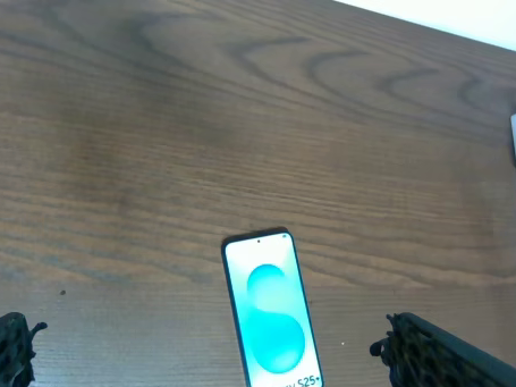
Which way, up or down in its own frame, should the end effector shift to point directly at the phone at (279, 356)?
Shift down.
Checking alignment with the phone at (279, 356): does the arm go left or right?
Easy: right.
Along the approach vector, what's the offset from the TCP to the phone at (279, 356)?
It's 6.9 in.
